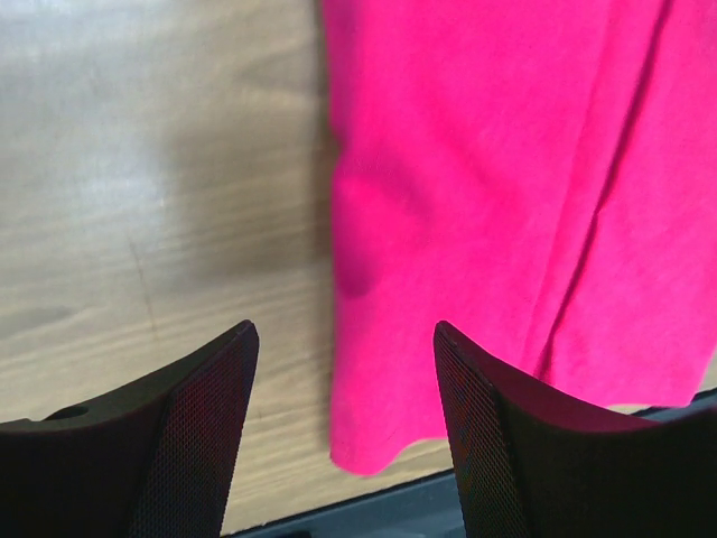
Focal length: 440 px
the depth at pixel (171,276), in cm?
16.4 cm.
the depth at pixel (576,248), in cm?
20.5 cm.
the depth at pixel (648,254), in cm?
21.9 cm.
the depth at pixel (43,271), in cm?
15.1 cm.
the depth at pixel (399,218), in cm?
16.8 cm.
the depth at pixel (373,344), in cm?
19.6 cm.
